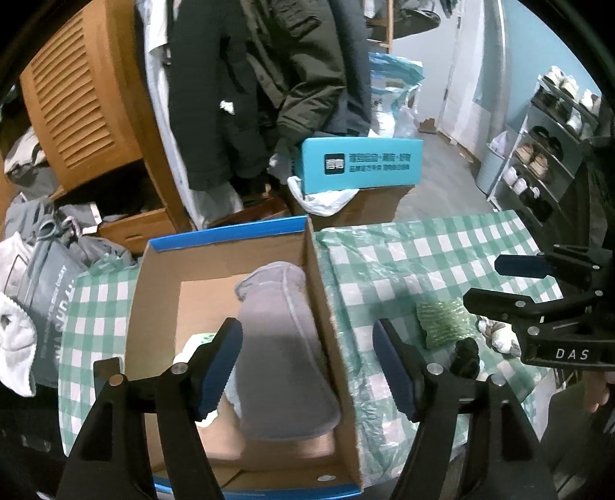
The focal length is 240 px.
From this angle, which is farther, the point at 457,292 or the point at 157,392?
the point at 457,292

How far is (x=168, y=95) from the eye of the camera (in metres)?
0.378

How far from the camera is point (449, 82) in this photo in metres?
1.170

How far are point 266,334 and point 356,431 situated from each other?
134mm

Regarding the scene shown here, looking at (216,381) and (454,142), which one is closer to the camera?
(216,381)

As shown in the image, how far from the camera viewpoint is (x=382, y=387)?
0.858 feet

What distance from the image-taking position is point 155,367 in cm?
23.3

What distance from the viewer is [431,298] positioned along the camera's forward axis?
35.5 cm

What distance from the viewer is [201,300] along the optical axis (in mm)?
343

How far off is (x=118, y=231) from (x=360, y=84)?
0.928m

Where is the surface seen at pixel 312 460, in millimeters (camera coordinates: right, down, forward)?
(7, 248, 213)

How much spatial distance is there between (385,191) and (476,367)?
0.516 metres

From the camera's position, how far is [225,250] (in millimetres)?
313

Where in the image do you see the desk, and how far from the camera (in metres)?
[442,249], 0.406 metres

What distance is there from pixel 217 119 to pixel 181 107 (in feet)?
0.311

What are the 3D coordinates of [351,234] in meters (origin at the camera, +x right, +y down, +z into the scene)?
(0.078, -0.044, 0.403)

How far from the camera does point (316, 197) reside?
1.824ft

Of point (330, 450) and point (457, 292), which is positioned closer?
point (330, 450)
